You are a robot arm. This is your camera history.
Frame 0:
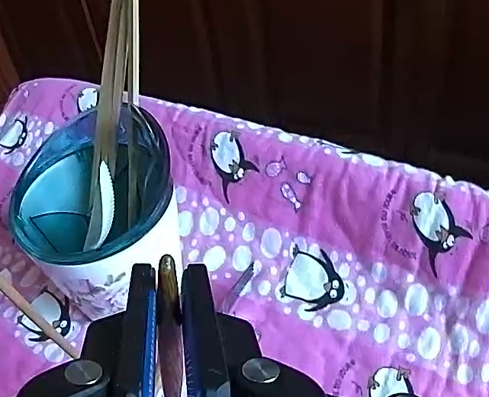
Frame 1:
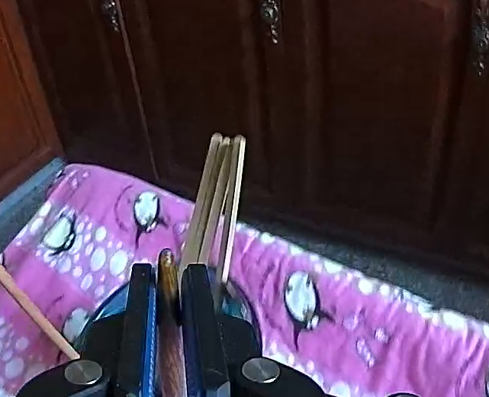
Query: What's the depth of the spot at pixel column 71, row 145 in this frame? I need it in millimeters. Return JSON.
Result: {"estimate_mm": 1440}
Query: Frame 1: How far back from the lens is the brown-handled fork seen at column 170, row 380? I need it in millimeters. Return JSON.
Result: {"estimate_mm": 114}
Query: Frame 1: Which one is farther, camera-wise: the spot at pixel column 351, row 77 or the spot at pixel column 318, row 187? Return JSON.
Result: {"estimate": "spot at pixel column 318, row 187"}
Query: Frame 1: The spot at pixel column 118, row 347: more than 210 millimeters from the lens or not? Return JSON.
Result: {"estimate": false}
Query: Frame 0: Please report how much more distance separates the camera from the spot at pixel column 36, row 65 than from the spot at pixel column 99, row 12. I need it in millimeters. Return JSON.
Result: {"estimate_mm": 230}
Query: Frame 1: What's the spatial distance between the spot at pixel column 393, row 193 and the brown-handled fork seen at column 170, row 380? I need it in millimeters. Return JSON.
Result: {"estimate_mm": 947}
